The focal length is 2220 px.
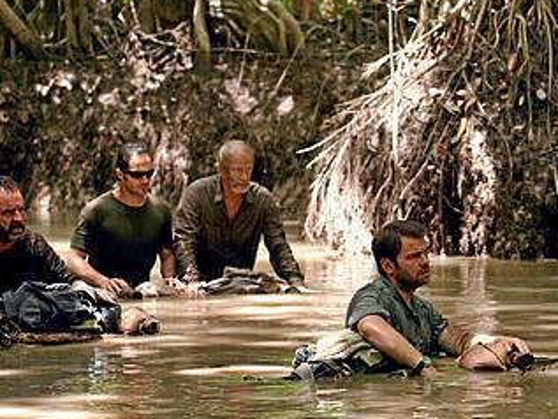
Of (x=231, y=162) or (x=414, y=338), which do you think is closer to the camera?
(x=414, y=338)

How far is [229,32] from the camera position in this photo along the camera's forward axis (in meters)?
24.4

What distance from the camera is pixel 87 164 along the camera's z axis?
82.0 feet

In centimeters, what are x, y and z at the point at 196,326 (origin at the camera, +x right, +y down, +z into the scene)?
(-49, 69, 1304)

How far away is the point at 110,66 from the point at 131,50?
0.34 metres

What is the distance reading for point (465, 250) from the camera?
701 inches

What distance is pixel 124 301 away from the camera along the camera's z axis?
14.5 meters

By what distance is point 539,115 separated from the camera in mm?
17564

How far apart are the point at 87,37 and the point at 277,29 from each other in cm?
251

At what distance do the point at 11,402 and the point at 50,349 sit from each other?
2.08 m

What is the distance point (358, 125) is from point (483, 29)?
1375mm

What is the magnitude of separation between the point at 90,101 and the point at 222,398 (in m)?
15.4

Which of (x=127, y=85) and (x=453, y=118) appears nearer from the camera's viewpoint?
(x=453, y=118)

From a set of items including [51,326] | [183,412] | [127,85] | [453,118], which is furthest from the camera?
[127,85]

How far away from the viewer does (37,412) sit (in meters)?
9.57

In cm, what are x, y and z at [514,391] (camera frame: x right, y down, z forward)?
(106, 82, 998)

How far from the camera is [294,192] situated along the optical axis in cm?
2306

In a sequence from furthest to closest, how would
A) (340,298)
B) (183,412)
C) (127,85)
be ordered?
(127,85), (340,298), (183,412)

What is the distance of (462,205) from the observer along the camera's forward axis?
17.9 m

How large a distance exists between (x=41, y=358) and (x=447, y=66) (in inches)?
289

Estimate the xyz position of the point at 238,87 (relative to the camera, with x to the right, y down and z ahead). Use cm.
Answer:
(-44, -132, 2396)

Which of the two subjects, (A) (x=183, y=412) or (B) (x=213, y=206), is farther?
(B) (x=213, y=206)

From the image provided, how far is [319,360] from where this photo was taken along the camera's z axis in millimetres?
10510
